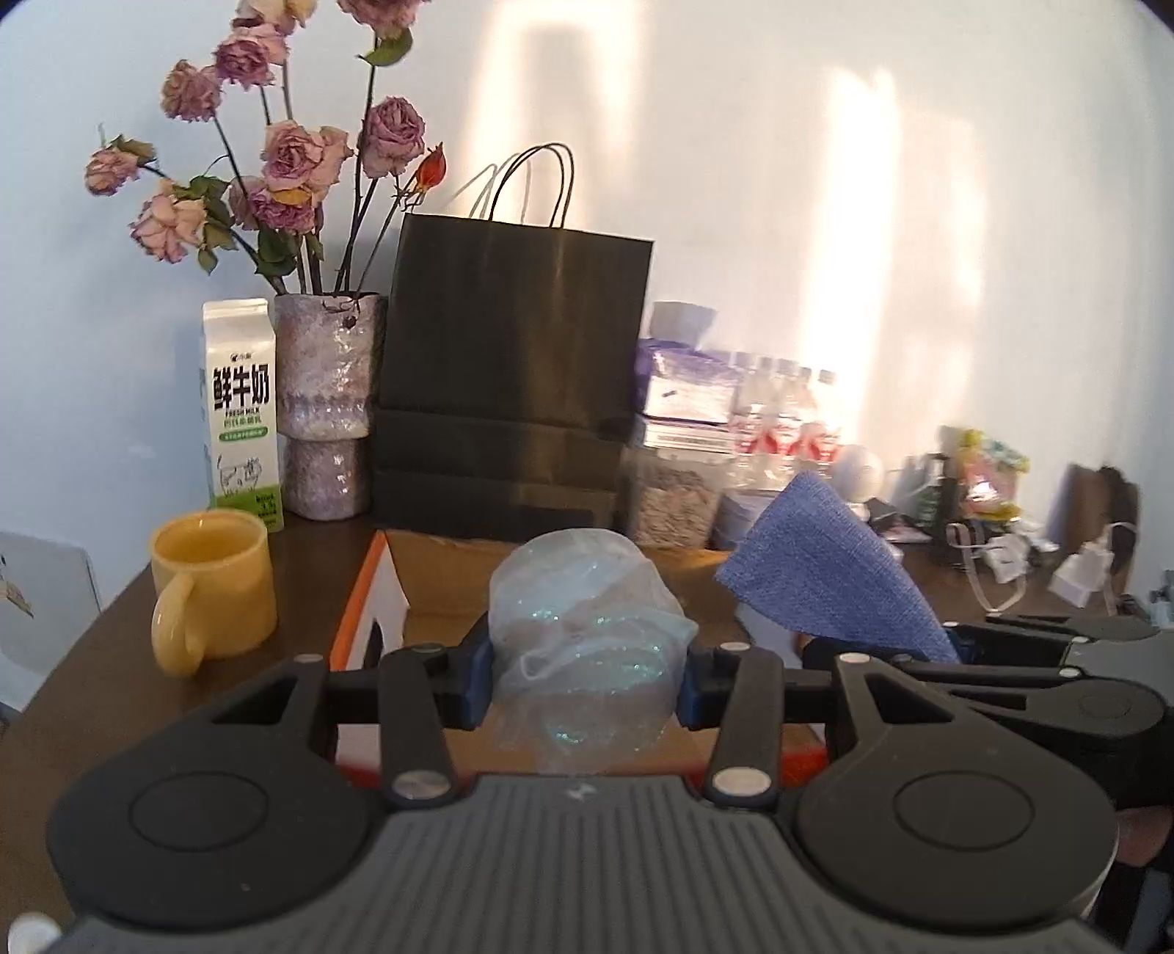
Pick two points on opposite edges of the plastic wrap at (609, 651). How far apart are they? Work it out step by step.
Physical span ≈ 4.2 cm
Edge pixels: (495, 651), (686, 651)
Apparent span = 686 - 495 = 191 px
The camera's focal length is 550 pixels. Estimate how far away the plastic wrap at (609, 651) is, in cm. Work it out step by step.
Depth = focal length · physical span / apparent span = 550 · 4.2 / 191 = 12.1 cm
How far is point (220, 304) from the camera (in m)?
0.42
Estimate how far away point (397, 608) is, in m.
0.39
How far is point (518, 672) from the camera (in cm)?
11.3
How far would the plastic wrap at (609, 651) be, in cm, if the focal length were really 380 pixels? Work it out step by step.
Depth = focal length · physical span / apparent span = 380 · 4.2 / 191 = 8.4 cm
